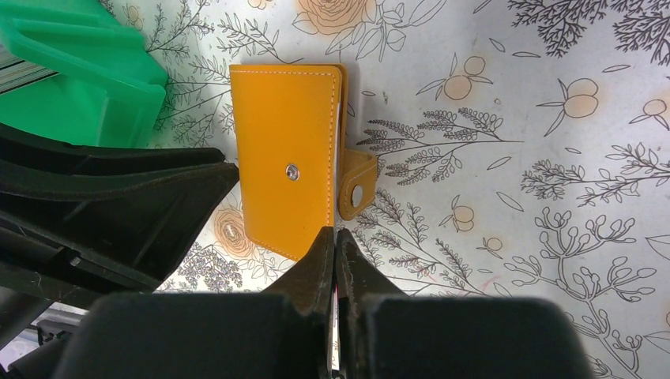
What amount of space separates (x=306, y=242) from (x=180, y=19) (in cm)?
16.1

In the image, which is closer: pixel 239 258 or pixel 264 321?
pixel 264 321

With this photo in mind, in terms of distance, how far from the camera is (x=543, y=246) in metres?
0.155

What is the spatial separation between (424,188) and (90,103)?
0.281 m

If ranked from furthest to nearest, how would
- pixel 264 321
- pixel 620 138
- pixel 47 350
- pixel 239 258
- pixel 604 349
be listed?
pixel 47 350 > pixel 239 258 > pixel 604 349 > pixel 620 138 > pixel 264 321

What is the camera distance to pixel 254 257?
24.8cm

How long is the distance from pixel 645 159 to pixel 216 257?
26.2cm

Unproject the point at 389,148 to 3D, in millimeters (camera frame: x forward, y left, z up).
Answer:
(175, -26, 23)

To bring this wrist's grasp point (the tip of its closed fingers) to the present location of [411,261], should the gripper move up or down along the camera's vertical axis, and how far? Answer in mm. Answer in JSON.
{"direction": "down", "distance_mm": 20}

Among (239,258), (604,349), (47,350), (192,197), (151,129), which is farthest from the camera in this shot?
(47,350)

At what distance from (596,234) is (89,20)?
29.4 cm

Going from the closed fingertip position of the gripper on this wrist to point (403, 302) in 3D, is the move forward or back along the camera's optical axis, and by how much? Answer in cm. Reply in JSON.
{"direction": "back", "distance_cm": 11.6}

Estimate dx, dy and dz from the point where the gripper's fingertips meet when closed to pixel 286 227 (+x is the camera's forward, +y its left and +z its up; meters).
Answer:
(0.041, 0.028, -0.001)

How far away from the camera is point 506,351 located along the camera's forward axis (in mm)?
30

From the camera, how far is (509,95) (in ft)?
0.470

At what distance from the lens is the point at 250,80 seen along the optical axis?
17.8 cm

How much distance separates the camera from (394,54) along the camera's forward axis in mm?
160

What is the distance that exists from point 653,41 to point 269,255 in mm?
222

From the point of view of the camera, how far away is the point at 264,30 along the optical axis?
18.8cm

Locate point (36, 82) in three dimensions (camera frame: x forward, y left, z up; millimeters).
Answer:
(253, 225, 83)

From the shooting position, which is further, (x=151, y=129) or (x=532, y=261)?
(x=151, y=129)

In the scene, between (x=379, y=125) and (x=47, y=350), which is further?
(x=47, y=350)

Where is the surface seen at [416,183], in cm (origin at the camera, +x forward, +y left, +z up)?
(17.4, -4.0, 0.5)

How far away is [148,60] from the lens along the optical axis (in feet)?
0.746

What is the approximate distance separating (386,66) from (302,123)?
4.9 cm

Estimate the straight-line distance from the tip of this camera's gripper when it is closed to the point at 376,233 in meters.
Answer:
0.050

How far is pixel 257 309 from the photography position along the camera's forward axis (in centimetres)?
3.3
